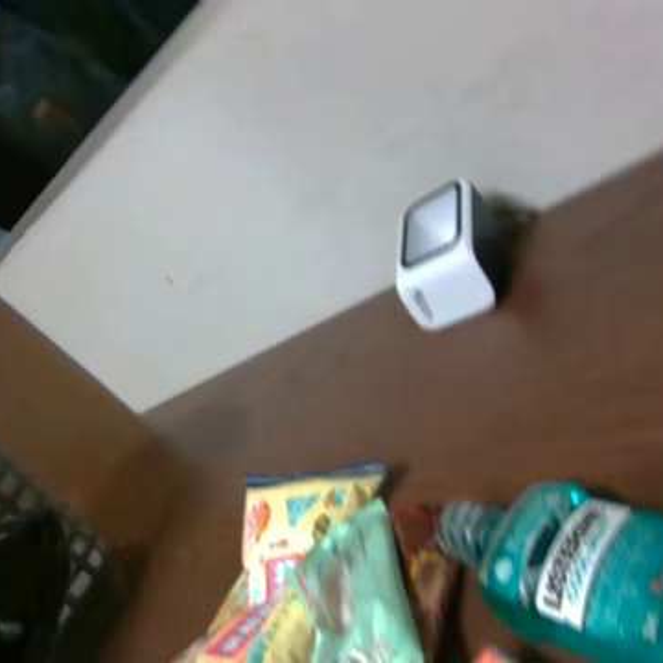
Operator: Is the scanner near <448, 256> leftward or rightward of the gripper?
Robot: right
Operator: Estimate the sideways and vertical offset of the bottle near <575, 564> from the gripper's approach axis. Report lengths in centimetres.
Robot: right: 9.2 cm / down: 12.6 cm
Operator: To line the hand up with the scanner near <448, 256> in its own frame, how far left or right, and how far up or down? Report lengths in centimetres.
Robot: right: 7.3 cm / down: 8.6 cm
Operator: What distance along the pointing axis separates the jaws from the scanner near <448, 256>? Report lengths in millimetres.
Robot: 422 mm
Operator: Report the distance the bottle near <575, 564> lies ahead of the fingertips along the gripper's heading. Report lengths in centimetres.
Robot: 11.8 cm
